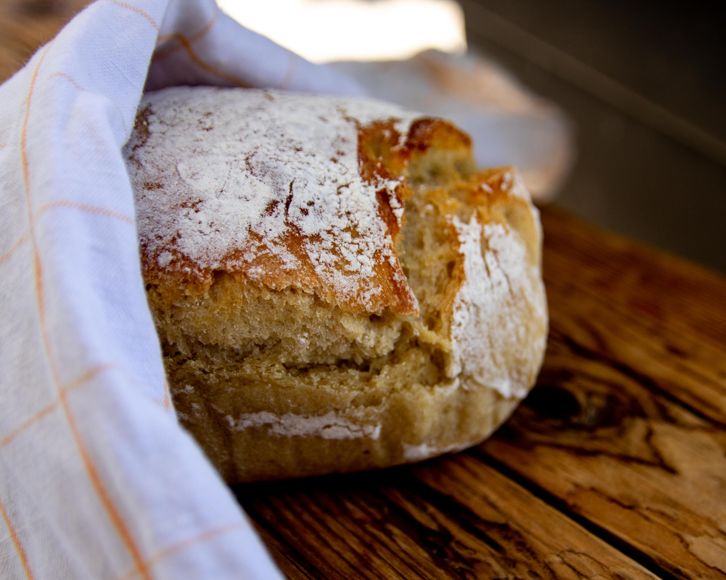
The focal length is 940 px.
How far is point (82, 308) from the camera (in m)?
0.268
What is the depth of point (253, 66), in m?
0.391
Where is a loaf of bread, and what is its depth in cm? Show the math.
Pixel: (331, 278)
Endpoints: (131, 139), (514, 406)
Apparent size = sqrt((514 - 131)**2 + (406 - 139)**2) = 467 px
Physical size ~ 17.0 cm
Depth = focal length * physical size / apparent size = 940 * 17.0 / 467 = 34.2 cm
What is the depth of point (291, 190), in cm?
33.5
